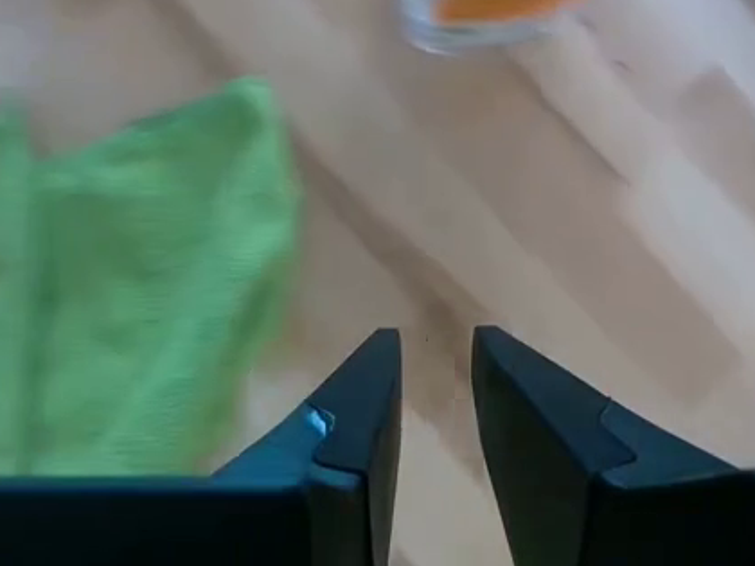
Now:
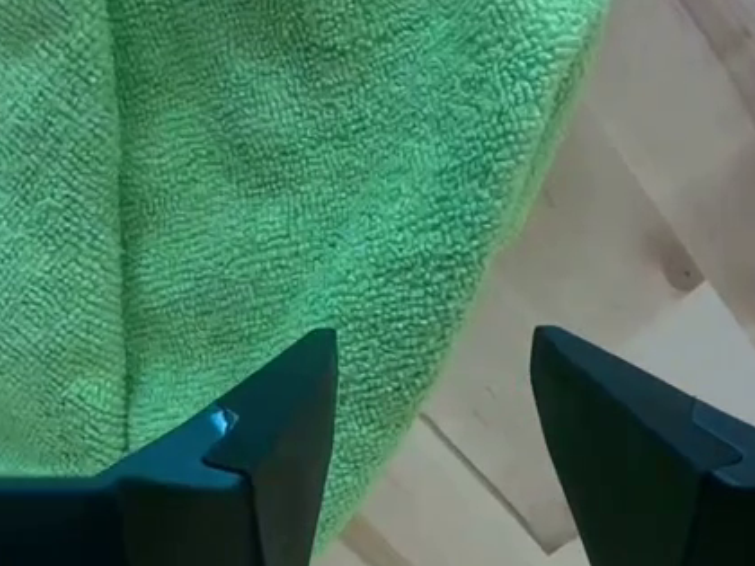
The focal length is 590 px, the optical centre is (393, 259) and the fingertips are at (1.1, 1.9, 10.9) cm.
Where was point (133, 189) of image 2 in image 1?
[43, 352]
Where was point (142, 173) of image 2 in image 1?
[50, 344]
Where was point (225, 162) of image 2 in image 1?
[98, 337]
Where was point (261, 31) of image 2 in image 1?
[121, 267]
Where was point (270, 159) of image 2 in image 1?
[122, 335]
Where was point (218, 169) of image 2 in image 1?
[93, 341]
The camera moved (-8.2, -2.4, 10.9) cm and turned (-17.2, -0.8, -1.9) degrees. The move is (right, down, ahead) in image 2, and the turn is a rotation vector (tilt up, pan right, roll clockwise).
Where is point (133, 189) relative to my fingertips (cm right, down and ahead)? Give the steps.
In image 1: (43, 352)
Lens distortion: small
With the camera's turn undone = (43, 352) rotated by (17.2, 0.8, 1.9) degrees = (54, 162)
Disparity in x = 54 − 133 = -79 px
Pixels from centre = 54 − 393 = -339 px
Depth = (focal length × move right − pixels from centre × move ahead) / disparity = (590 × (-8.2) − (-339) × 10.9) / (-79) = (-4838 − (-3695.1)) / (-79) = -1142.9 / (-79) = 14.5 cm
Right of the camera = (x − centre x) × depth / focal length = (133 − 393) × 14.5 / 590 = -6.4 cm
Down from the camera = (y − centre y) × depth / focal length = (189 − 259) × 14.5 / 590 = -1.7 cm
Offset = (right, down, depth) − fingertips = (-6.4, -1.7, 14.5) − (1.1, 1.9, 10.9) = (-7.5, -3.6, 3.6) cm
Between the fingers? no
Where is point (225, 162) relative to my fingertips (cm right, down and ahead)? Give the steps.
In image 1: (98, 337)
Lens distortion: small
With the camera's turn undone = (98, 337) rotated by (17.2, 0.8, 1.9) degrees = (106, 149)
Disparity in x = 106 − 225 = -119 px
Pixels from centre = 106 − 393 = -287 px
Depth = (focal length × move right − pixels from centre × move ahead) / disparity = (590 × (-8.2) − (-287) × 10.9) / (-119) = (-4838 − (-3128.3)) / (-119) = -1709.7 / (-119) = 14.4 cm
Right of the camera = (x − centre x) × depth / focal length = (225 − 393) × 14.4 / 590 = -4.1 cm
Down from the camera = (y − centre y) × depth / focal length = (162 − 259) × 14.4 / 590 = -2.4 cm
Offset = (right, down, depth) − fingertips = (-4.1, -2.4, 14.4) − (1.1, 1.9, 10.9) = (-5.2, -4.3, 3.5) cm
Between the fingers? no
